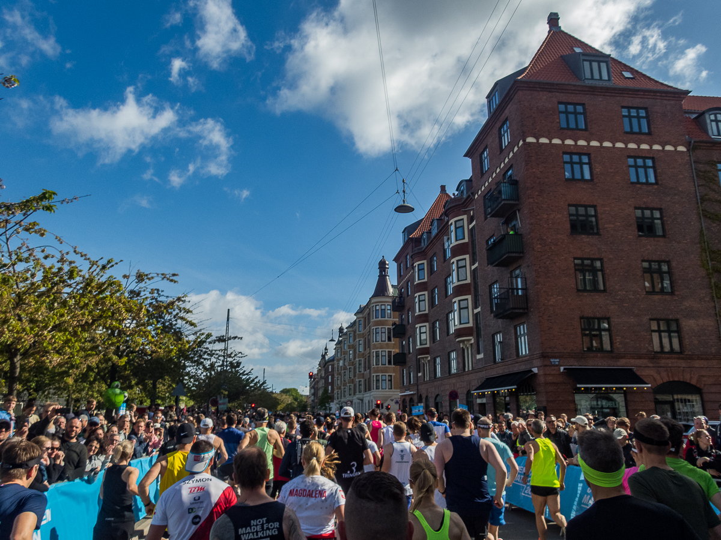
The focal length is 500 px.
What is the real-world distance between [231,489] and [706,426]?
34.4 ft

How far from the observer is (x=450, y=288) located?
123 ft

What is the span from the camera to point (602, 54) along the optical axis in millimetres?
27359

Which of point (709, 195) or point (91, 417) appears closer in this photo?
point (91, 417)

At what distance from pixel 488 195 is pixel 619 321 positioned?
9.22 metres

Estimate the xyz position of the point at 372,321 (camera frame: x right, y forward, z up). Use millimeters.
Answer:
(1500, 64250, -6575)

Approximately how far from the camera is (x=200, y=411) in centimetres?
3753

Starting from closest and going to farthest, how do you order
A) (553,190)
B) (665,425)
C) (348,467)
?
(665,425) → (348,467) → (553,190)

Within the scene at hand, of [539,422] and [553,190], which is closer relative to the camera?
[539,422]

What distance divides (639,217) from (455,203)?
12.2m

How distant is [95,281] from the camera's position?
17547 mm

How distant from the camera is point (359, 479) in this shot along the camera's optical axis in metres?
2.06

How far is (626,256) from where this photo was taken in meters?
24.2

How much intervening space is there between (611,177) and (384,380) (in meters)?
41.1

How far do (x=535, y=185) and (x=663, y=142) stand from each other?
24.9 ft

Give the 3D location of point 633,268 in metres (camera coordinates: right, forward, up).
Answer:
(13.08, 24.05, 0.07)

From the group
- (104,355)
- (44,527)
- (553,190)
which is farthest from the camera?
(553,190)

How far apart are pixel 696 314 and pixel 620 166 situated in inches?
315

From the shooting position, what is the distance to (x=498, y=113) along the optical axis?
28297mm

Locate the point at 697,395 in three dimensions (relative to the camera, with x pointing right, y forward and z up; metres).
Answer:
(15.18, 22.62, -5.67)

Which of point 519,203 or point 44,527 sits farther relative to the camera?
point 519,203

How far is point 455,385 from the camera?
3384cm

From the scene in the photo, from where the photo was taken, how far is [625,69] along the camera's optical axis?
1110 inches
